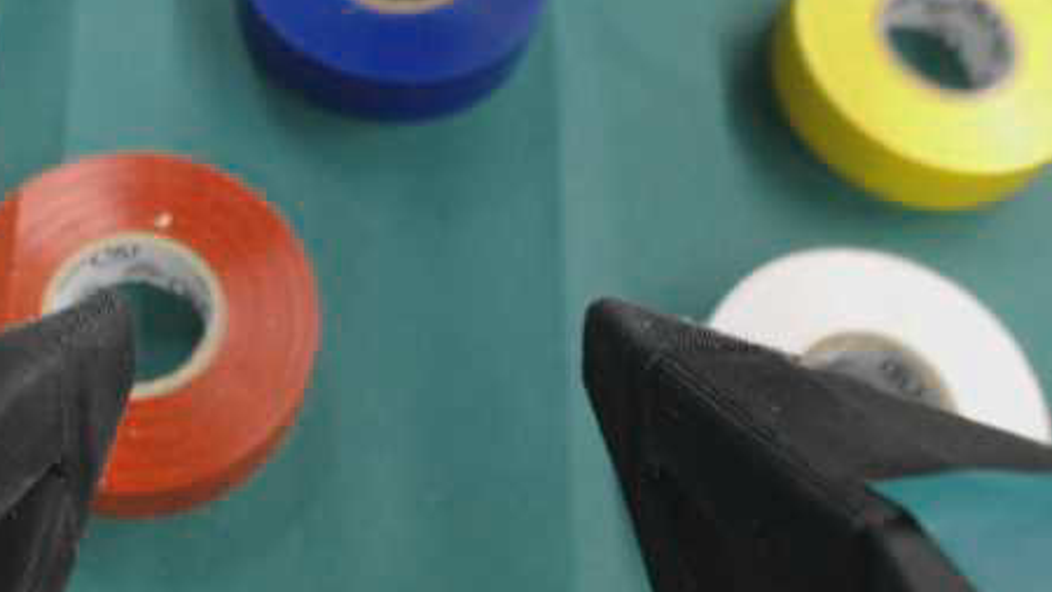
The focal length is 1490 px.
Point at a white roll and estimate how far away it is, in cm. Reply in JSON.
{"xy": [873, 317], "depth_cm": 31.7}
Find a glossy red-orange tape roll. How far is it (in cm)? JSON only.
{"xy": [167, 223], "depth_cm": 30.8}
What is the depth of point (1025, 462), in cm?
10.3
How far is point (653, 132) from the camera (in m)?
0.354
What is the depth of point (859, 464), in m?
0.104
